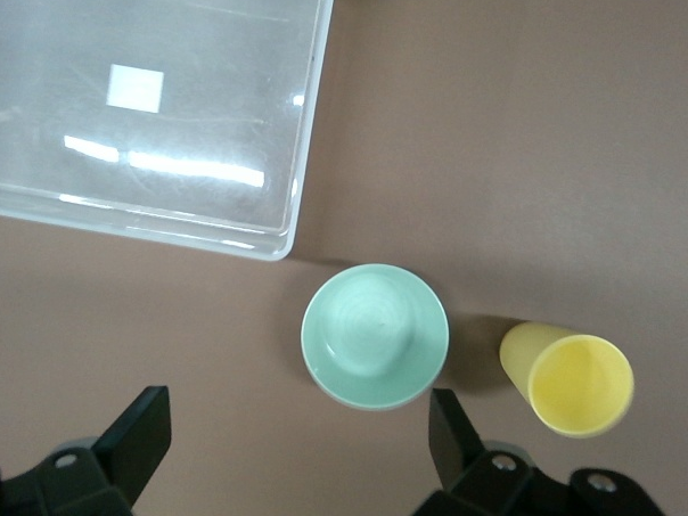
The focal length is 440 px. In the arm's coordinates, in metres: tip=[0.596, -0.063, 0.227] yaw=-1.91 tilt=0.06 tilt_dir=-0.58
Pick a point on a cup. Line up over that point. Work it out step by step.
Cup: at (572, 376)
Spot straight below the gripper: (312, 313)
Gap right in the image ≈ 0.220 m
Gap up in the image ≈ -0.058 m
Image right, in the arm's axes = (cos(yaw), sin(yaw)) = (cos(-1.91), sin(-1.91)) = (-0.333, -0.943)
Image up, in the arm's axes = (-sin(yaw), cos(yaw)) = (0.943, -0.333)
Move = gap right × image right + gap up × image up = 0.220 × (-0.333, -0.943) + (-0.058) × (0.943, -0.333) = (-0.128, -0.188) m
Target = tip + move = (0.596, -0.063) + (-0.128, -0.188) = (0.468, -0.251) m
Length of the move = √((-0.128)² + (-0.188)²) = 0.227 m
Lined up before the move (within 0.02 m)? 0.227 ≥ 0.02, so no
